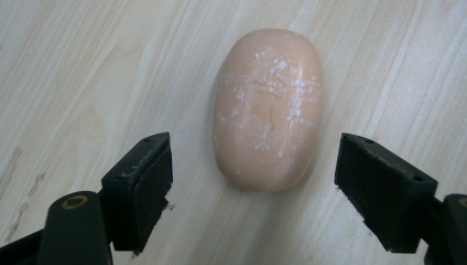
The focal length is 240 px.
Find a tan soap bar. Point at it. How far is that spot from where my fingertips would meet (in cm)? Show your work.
Where the fingertips would meet: pixel (253, 148), depth: about 11.4 cm
Tan soap bar: pixel (270, 94), depth: about 12.4 cm
Forward = object depth - fingertip depth = 12.4 - 11.4 = 1.0 cm
Right of the fingertips: about 0.9 cm
Down from the fingertips: about -2.7 cm
Total distance = sqrt(forward^2 + right^2 + down^2) = sqrt(1.0^2 + 0.9^2 + (-2.7)^2) = 3.0 cm
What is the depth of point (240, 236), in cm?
14.4
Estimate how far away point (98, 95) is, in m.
0.17
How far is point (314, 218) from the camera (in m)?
0.14
